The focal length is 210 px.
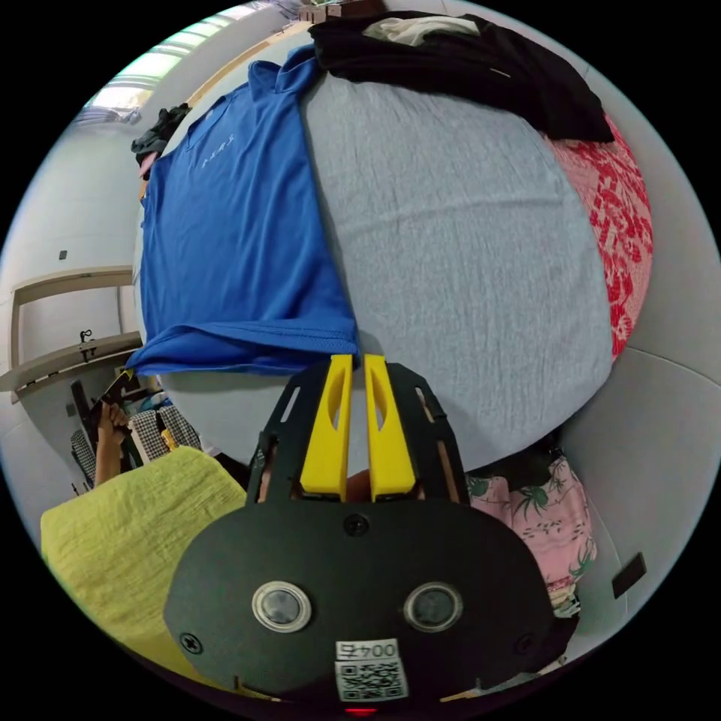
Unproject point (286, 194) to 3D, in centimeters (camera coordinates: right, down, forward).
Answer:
(-8.7, -20.2, 18.7)

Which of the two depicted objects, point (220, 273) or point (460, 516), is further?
point (220, 273)

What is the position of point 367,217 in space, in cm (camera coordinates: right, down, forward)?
(0.7, -14.4, 17.2)

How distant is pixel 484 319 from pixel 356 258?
0.131 m

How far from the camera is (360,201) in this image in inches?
6.68

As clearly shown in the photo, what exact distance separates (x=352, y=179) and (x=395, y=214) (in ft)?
0.218

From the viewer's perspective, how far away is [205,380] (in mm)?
316

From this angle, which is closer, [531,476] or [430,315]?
[430,315]

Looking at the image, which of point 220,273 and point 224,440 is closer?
point 220,273

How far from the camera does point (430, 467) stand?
0.063 metres

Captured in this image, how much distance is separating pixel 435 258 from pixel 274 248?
0.178 meters

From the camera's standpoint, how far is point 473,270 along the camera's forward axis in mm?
154

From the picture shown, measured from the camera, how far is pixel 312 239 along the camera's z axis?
191 mm

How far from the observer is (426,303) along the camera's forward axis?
175mm

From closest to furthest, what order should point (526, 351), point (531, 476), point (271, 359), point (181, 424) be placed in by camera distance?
point (526, 351) < point (271, 359) < point (531, 476) < point (181, 424)

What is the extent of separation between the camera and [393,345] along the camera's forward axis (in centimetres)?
19.3

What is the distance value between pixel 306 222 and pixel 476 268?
0.577 feet

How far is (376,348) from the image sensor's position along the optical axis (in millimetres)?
199

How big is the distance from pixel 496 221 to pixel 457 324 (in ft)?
0.342

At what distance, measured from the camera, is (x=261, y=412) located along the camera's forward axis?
27.7 cm

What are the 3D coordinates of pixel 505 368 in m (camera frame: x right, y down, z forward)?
(0.132, 0.002, 0.163)

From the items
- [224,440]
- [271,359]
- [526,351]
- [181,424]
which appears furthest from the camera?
[181,424]

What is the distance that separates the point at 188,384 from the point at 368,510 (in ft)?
1.524
